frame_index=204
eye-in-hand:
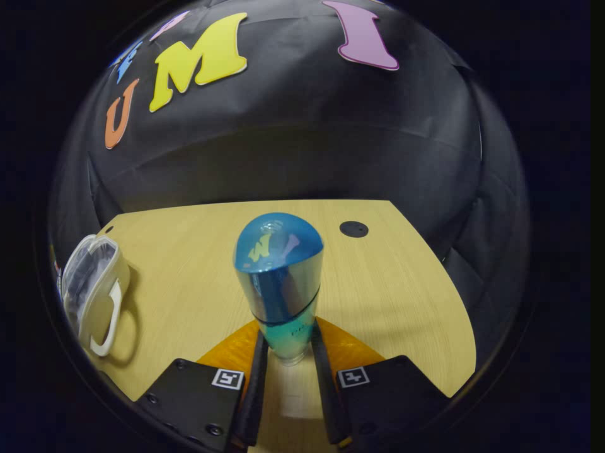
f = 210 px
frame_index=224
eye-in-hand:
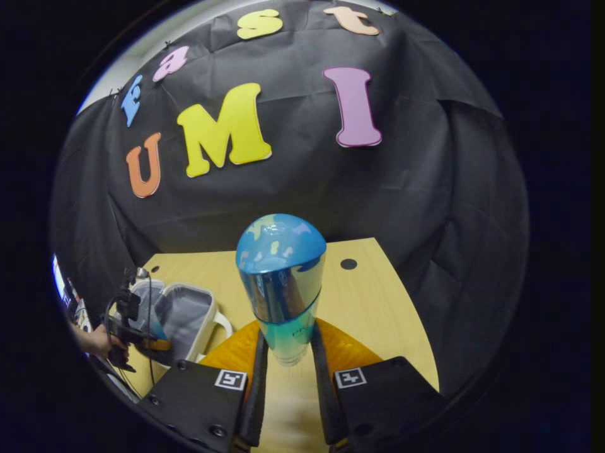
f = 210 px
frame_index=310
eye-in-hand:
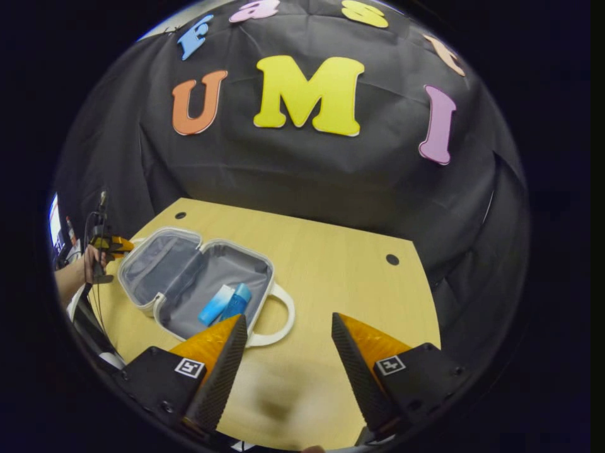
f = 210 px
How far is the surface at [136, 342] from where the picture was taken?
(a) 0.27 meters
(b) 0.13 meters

(a)

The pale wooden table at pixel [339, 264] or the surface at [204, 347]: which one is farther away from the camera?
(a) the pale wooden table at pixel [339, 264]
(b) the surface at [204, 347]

(a)

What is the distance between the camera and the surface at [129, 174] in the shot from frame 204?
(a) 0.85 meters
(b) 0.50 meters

(b)

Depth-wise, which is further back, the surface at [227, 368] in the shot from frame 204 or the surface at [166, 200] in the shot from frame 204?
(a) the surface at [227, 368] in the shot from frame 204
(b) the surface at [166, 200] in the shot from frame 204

(b)

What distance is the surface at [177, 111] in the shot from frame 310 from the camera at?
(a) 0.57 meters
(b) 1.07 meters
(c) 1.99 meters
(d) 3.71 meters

(a)

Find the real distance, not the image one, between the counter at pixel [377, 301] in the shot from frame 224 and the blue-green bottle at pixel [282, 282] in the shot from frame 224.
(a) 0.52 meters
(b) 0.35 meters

(a)

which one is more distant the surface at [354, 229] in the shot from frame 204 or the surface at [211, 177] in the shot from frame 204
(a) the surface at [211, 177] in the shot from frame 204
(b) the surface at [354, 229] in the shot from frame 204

(a)

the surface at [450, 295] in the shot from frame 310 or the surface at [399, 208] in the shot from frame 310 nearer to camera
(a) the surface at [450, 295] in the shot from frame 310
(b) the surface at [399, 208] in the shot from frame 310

(b)

